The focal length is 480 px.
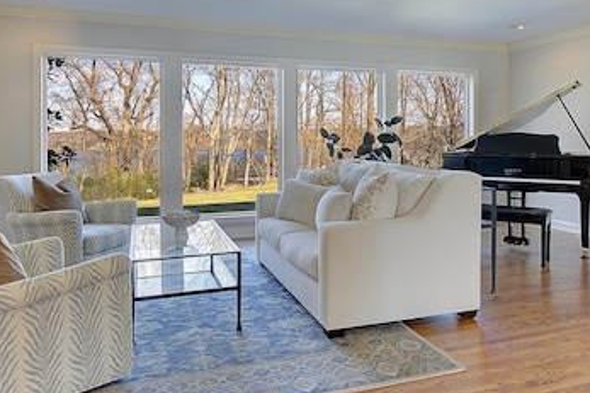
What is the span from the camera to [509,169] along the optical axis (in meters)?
4.75

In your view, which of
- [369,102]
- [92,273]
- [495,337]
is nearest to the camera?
[92,273]

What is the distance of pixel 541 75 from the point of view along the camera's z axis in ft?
19.8

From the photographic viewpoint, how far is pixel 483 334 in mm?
2994

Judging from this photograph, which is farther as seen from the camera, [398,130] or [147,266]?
[398,130]

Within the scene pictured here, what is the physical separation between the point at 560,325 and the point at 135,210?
350 centimetres

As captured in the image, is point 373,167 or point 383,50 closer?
point 373,167

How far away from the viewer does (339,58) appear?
5760 millimetres

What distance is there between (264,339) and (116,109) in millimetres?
3355

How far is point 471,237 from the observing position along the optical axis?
3096 millimetres

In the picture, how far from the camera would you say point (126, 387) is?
2415 millimetres

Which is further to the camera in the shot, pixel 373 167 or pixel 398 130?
pixel 398 130

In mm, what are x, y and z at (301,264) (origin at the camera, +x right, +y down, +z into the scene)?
(48, 427, 3164)

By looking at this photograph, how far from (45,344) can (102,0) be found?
3.42m

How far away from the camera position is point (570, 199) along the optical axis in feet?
19.0

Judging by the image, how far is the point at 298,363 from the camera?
263 centimetres

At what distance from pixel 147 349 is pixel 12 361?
2.66 ft

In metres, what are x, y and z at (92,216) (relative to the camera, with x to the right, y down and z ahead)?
(-1.80, 0.16, 4.33)

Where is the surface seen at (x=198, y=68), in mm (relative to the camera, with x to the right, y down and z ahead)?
(-1110, -1483, 5365)

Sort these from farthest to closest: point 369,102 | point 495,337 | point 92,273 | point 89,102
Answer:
1. point 369,102
2. point 89,102
3. point 495,337
4. point 92,273

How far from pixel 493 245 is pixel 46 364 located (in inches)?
122

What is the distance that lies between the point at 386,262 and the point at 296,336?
697 millimetres

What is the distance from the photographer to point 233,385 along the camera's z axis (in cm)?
242
